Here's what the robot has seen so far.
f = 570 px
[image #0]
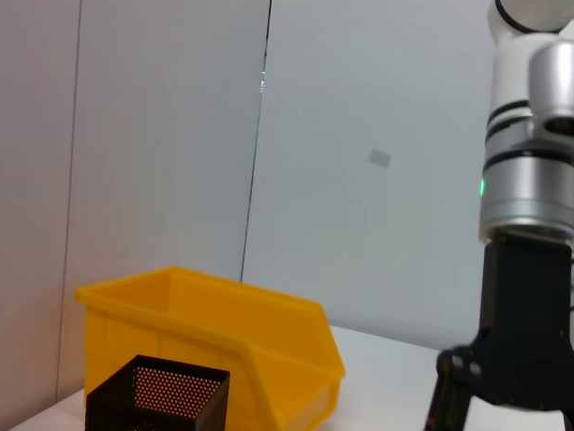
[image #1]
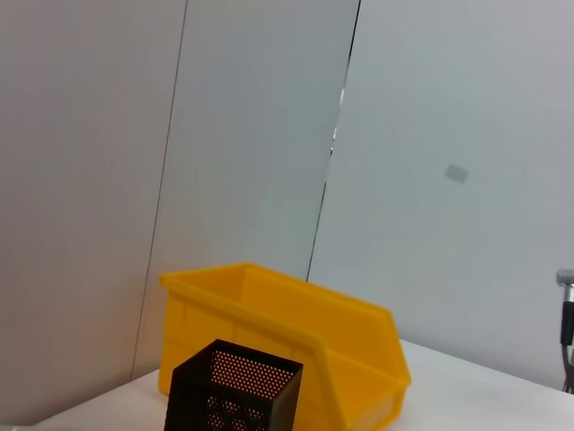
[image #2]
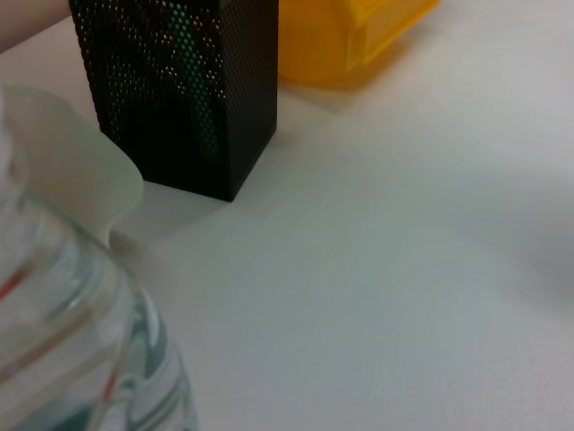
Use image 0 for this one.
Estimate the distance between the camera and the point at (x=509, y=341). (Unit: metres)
Approximately 0.281 m.
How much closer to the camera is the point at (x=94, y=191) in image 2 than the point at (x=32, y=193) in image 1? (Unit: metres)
0.187 m.
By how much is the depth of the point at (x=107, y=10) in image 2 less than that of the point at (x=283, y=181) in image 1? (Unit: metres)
0.573 m.
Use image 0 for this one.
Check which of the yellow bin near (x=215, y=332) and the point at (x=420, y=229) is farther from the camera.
The point at (x=420, y=229).
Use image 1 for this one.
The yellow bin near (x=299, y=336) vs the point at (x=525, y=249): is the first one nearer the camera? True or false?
True.
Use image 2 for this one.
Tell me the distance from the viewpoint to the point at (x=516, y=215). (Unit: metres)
Approximately 0.291 m.
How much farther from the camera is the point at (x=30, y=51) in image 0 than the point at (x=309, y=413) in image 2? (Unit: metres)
0.260 m.
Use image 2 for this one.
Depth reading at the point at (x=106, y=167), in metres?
Approximately 0.251 m.
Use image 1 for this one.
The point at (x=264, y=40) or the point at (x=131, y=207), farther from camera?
The point at (x=264, y=40).
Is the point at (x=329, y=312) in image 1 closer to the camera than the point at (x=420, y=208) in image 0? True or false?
True.
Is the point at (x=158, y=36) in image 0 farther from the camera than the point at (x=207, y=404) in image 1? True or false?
True.
